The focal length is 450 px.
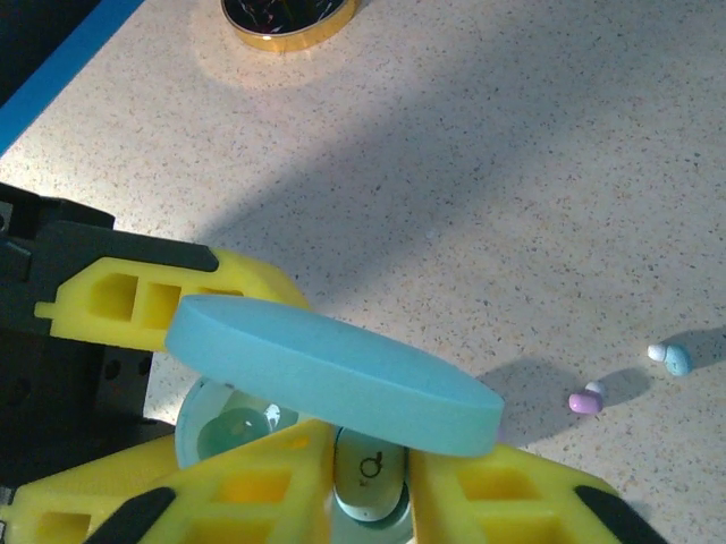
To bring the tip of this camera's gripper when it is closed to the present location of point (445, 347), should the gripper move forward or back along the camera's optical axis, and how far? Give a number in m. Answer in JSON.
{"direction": "forward", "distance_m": 0.244}

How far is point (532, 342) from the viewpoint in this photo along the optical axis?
327 millimetres

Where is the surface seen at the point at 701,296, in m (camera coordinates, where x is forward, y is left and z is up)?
(0.316, -0.242, -0.014)

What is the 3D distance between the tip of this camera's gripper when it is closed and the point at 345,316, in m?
0.266

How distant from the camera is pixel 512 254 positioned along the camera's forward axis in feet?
1.151

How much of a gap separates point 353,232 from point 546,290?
162mm

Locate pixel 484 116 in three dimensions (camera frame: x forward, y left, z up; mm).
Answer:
(395, -107, 143)

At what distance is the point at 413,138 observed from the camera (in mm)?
401

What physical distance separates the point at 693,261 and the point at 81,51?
2.203 ft

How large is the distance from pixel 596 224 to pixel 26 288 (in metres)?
0.360

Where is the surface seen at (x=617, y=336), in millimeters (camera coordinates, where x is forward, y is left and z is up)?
(318, -183, -43)

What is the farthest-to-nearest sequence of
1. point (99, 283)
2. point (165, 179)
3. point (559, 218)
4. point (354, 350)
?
point (165, 179) > point (559, 218) > point (99, 283) > point (354, 350)

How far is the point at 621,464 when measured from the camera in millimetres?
292

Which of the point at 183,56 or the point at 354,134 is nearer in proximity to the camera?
the point at 354,134

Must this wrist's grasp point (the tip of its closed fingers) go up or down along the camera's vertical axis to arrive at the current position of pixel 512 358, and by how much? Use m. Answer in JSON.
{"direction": "down", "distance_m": 0.026}

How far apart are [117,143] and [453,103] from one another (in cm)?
34.7

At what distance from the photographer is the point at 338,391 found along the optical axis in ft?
0.206

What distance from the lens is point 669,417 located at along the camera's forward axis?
296 mm

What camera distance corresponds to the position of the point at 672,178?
1.139 feet

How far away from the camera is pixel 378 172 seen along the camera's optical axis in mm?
396

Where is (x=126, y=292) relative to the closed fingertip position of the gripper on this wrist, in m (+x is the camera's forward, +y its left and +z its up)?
(0.011, 0.057, 0.031)

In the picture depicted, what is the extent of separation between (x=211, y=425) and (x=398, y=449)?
0.135ft

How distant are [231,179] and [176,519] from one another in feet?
1.311

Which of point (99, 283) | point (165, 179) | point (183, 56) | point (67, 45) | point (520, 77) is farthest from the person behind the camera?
point (67, 45)

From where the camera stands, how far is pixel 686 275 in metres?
0.322

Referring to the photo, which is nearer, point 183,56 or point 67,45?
point 183,56
